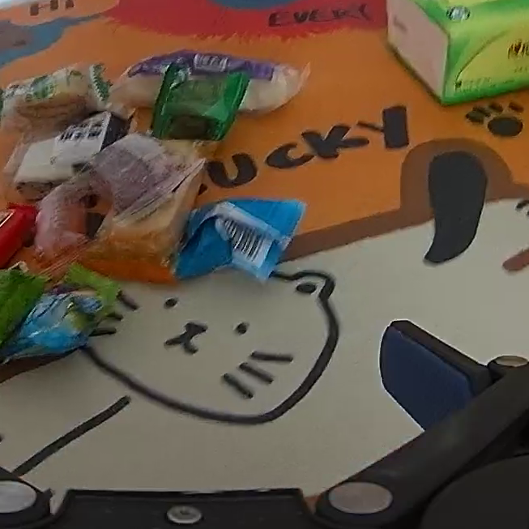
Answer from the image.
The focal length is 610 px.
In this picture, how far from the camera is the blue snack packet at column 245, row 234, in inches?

Approximately 11.0 in.

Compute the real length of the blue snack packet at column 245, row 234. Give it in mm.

Approximately 52 mm.

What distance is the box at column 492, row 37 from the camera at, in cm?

Approximately 34.9 cm.

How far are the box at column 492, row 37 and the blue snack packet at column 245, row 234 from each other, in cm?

Approximately 21.9 cm.

